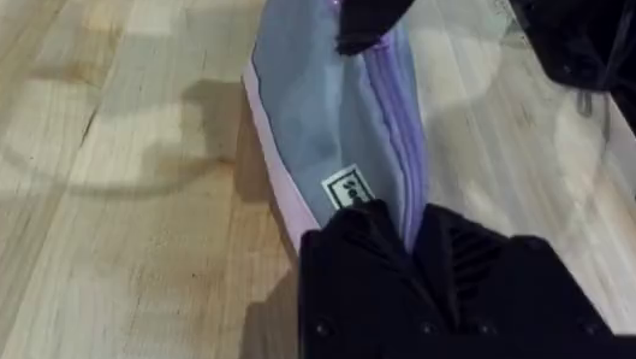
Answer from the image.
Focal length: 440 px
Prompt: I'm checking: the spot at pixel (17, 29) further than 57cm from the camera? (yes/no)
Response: No.

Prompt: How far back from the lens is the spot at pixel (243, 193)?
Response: About 26.2cm.

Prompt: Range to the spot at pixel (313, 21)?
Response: About 23.8cm.

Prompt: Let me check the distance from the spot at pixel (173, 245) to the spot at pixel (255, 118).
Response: About 9.5cm.

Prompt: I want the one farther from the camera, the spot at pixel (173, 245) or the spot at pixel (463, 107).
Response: The spot at pixel (463, 107).

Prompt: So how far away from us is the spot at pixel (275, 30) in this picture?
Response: About 26.2cm.

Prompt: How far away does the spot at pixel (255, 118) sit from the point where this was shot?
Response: About 27.7cm.

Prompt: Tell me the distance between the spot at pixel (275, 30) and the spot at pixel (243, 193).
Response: About 10.0cm.

